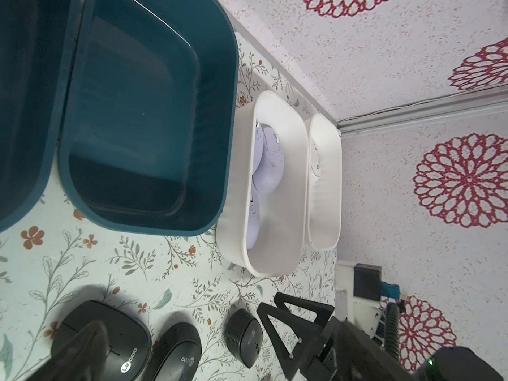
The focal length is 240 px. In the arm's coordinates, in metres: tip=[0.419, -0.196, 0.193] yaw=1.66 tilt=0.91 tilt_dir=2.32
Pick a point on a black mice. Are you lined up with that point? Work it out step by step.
Black mice: at (169, 372)
Spot straight below the gripper: (79, 260)
Error right in the picture ≈ 0.083 m
Error up in the picture ≈ -0.123 m
Picture right, in the arm's axes = (cos(yaw), sin(yaw)) = (cos(1.66), sin(1.66)) = (-0.089, 0.996)
Picture up, in the arm's axes = (-sin(yaw), cos(yaw)) = (-0.996, -0.089)
Move = error right * picture right + error up * picture up = 0.083 * (-0.089, 0.996) + (-0.123) * (-0.996, -0.089) = (0.115, 0.094) m
New position = tip + move = (0.419, -0.196) + (0.115, 0.094) = (0.534, -0.102) m
Distance to move = sqrt(0.115^2 + 0.094^2) = 0.149 m
Lined up (within 0.02 m)? 0.149 >= 0.02, so no
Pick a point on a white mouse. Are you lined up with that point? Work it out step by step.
White mouse: at (268, 174)
Spot straight below the gripper: (79, 260)
Error right in the picture ≈ 0.283 m
Error up in the picture ≈ 0.099 m
Picture right, in the arm's axes = (cos(yaw), sin(yaw)) = (cos(1.66), sin(1.66)) = (-0.089, 0.996)
Picture up, in the arm's axes = (-sin(yaw), cos(yaw)) = (-0.996, -0.089)
Move = error right * picture right + error up * picture up = 0.283 * (-0.089, 0.996) + 0.099 * (-0.996, -0.089) = (-0.124, 0.273) m
New position = tip + move = (0.419, -0.196) + (-0.124, 0.273) = (0.295, 0.077) m
Distance to move = sqrt((-0.124)^2 + 0.273^2) = 0.300 m
Lined up (within 0.02 m)? 0.300 >= 0.02, so no
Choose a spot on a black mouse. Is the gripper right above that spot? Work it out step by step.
Black mouse: at (131, 327)
Spot straight below the gripper: (79, 260)
Error right in the picture ≈ 0.039 m
Error up in the picture ≈ -0.064 m
Picture right, in the arm's axes = (cos(yaw), sin(yaw)) = (cos(1.66), sin(1.66)) = (-0.089, 0.996)
Picture up, in the arm's axes = (-sin(yaw), cos(yaw)) = (-0.996, -0.089)
Move = error right * picture right + error up * picture up = 0.039 * (-0.089, 0.996) + (-0.064) * (-0.996, -0.089) = (0.060, 0.045) m
New position = tip + move = (0.419, -0.196) + (0.060, 0.045) = (0.479, -0.151) m
Distance to move = sqrt(0.060^2 + 0.045^2) = 0.075 m
Lined up (within 0.02 m)? 0.075 >= 0.02, so no
